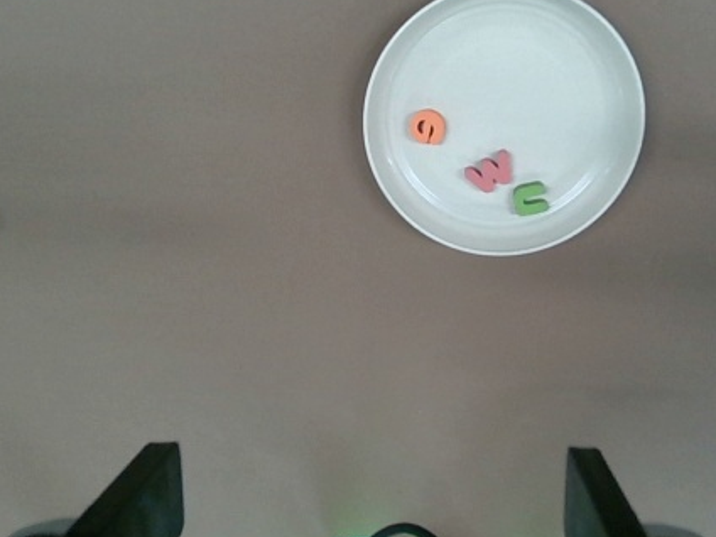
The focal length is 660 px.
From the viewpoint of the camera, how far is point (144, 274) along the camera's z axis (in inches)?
22.56

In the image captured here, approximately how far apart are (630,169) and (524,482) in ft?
1.06

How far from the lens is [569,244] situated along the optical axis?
0.51m

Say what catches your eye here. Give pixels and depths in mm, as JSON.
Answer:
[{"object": "beige plate", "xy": [537, 44], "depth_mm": 436}]

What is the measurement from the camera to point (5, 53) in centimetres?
50.3

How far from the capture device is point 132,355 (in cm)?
61.3

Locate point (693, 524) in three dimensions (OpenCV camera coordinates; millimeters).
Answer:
(321, 246, 611)

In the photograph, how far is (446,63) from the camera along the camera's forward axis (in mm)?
453

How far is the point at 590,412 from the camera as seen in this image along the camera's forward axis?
572mm

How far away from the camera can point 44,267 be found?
58.4 cm

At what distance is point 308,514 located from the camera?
0.67m

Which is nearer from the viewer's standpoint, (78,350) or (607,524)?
(607,524)

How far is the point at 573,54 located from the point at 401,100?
0.413ft

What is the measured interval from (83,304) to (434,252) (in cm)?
31.1

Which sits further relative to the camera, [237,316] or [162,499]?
[237,316]

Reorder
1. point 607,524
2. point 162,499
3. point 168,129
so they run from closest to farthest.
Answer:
1. point 607,524
2. point 162,499
3. point 168,129

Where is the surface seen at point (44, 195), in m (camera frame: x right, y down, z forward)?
(-0.253, -0.061, 0.553)

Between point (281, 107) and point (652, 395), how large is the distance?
15.62 inches
